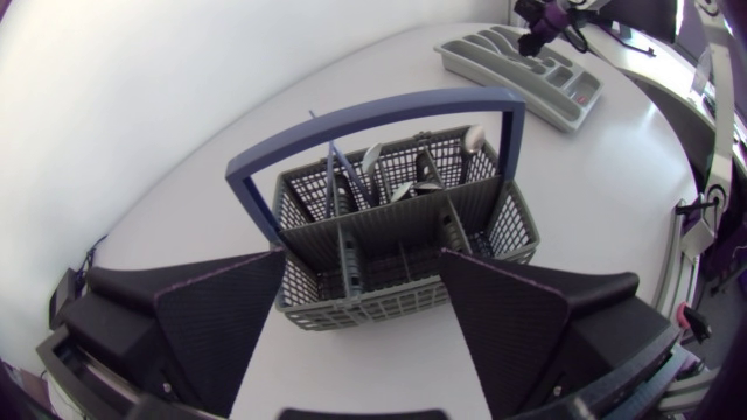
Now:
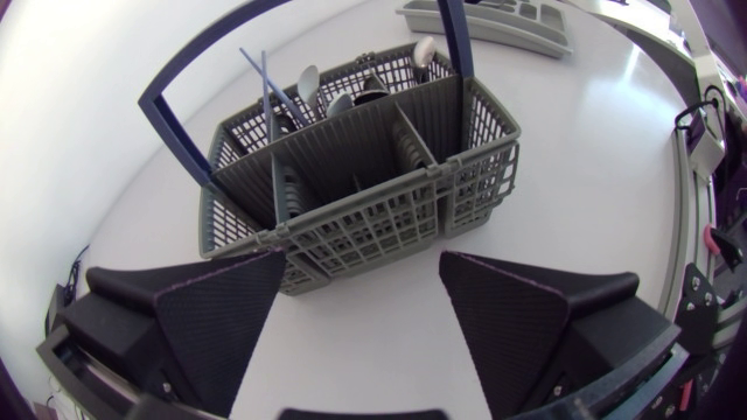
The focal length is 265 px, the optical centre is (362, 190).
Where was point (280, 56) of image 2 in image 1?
[318, 81]
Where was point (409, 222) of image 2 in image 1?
[443, 293]
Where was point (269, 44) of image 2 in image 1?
[306, 63]
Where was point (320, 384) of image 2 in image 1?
[349, 401]
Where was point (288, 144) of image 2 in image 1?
[355, 219]
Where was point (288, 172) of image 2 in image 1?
[349, 238]
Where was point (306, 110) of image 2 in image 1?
[362, 175]
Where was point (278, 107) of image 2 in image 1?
[338, 168]
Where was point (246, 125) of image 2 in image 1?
[306, 179]
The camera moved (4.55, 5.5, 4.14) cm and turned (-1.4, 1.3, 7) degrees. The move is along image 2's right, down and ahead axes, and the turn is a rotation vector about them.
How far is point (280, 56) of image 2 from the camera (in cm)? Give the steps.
Same point in image 1: (318, 81)
Lens distortion: too large to triangulate
Depth by eye ≈ 58.1 cm
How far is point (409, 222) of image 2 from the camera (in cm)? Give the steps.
Same point in image 1: (443, 293)
Lens distortion: too large to triangulate
Depth by eye ≈ 17.6 cm
